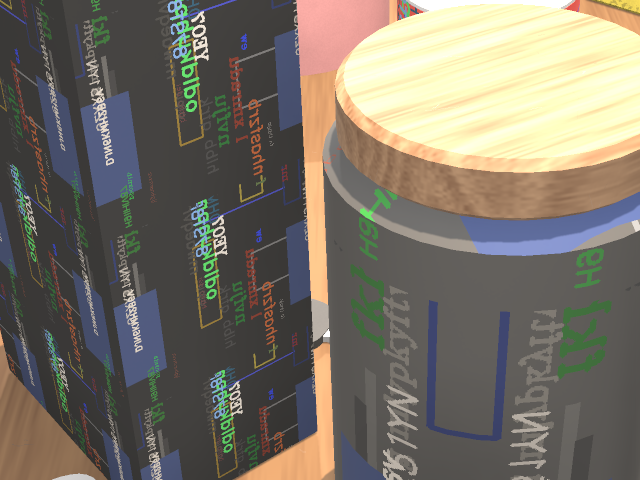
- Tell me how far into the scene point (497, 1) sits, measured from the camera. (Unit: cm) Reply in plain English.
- Roughly 34.0 centimeters from the viewpoint.
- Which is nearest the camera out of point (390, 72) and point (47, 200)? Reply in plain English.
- That's point (390, 72).
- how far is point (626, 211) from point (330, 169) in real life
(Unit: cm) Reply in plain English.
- Estimated: 6.7 centimeters.
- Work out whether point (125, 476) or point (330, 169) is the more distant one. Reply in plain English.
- Point (125, 476), by depth.
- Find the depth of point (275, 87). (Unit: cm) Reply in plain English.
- 31.8 centimeters or so.
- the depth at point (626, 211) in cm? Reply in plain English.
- The depth is 26.0 centimeters.
